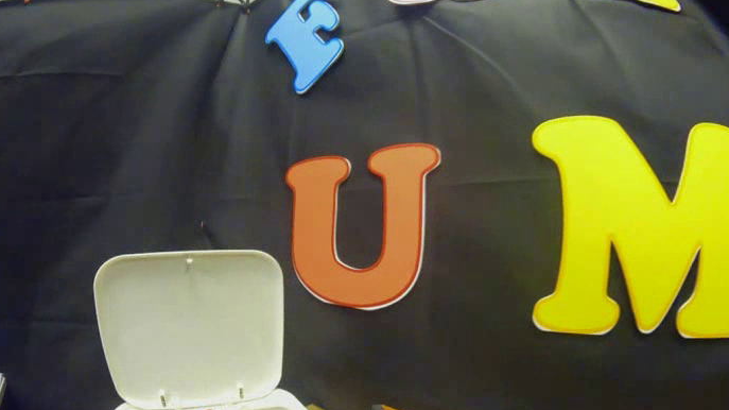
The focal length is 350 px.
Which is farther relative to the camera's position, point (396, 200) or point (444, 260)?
point (396, 200)

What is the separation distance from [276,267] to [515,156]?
357mm

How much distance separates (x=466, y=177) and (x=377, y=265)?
0.217 m

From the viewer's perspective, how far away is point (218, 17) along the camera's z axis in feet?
3.276

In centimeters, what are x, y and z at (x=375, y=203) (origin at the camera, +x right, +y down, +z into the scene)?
(1.8, -0.3, 57.7)

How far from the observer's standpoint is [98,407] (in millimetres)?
580

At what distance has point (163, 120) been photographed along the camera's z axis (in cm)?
80.2

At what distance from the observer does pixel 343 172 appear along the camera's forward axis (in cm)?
62.6

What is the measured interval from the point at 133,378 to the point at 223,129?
2.592 feet

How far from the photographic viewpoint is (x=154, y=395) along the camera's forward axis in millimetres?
251

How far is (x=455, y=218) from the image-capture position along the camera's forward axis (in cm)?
48.4

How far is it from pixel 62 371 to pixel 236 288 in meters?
0.852

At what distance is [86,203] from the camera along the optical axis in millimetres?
649

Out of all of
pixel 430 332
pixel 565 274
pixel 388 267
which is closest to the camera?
pixel 565 274

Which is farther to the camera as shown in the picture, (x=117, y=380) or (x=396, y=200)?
(x=396, y=200)

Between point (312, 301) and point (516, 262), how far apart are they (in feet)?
1.327

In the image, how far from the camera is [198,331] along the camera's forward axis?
29.2 cm

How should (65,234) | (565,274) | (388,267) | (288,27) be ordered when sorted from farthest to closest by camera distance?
(288,27), (65,234), (388,267), (565,274)

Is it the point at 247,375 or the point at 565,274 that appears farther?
the point at 565,274

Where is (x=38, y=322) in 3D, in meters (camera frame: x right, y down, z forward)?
(-0.889, 0.325, 0.554)

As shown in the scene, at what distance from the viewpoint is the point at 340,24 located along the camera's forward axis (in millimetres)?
682

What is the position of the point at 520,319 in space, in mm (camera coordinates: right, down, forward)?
(220, 160, 404)

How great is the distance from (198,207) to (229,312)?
0.602 m
